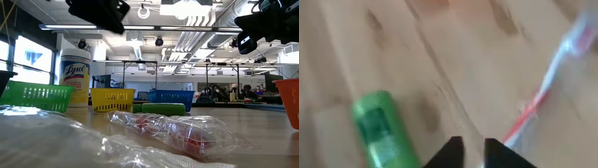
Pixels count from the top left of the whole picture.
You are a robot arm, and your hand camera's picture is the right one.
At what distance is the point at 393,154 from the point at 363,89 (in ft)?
0.318

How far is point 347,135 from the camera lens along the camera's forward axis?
28.4 centimetres

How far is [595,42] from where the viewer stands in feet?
0.899

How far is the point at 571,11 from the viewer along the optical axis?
0.295 meters

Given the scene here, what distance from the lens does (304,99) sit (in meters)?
0.316

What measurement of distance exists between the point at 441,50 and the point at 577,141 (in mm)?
158

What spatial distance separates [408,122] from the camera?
0.909ft

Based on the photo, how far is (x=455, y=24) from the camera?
1.043 ft

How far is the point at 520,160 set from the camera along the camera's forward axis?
0.081m

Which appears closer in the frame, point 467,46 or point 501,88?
point 501,88

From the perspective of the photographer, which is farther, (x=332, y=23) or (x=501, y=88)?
(x=332, y=23)

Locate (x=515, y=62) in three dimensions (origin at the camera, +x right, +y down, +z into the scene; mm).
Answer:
(66, -21, 282)

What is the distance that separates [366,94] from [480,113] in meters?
0.109

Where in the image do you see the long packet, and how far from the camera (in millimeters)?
(547, 83), 261 millimeters

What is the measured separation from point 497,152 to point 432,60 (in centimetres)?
22.2

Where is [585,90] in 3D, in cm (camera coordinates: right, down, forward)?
(12.2, 0.6, 25.5)

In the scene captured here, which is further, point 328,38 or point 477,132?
point 328,38

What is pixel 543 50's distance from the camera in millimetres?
282
